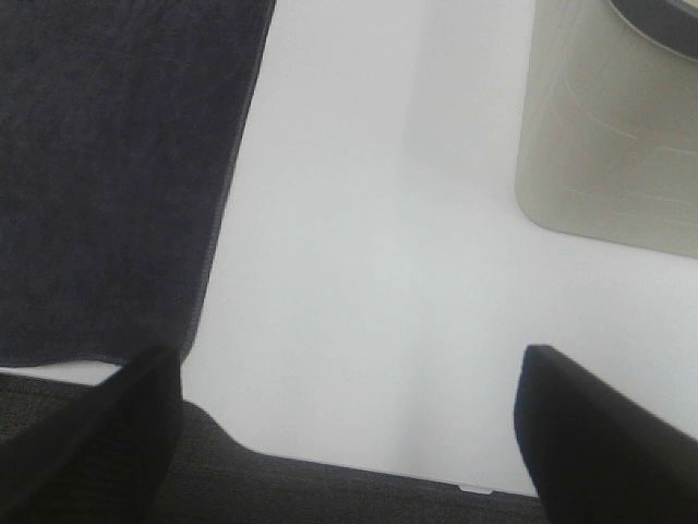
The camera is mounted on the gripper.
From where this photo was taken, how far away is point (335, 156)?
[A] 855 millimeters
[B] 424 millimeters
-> [B] 424 millimeters
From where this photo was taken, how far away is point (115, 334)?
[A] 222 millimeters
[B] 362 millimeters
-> [B] 362 millimeters
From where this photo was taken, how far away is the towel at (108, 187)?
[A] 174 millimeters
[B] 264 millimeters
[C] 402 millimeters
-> [C] 402 millimeters
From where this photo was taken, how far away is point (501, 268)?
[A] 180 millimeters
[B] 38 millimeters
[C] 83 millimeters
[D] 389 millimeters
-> [D] 389 millimeters
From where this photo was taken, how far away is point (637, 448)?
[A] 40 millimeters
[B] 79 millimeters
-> [B] 79 millimeters
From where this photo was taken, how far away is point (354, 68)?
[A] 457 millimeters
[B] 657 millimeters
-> [A] 457 millimeters
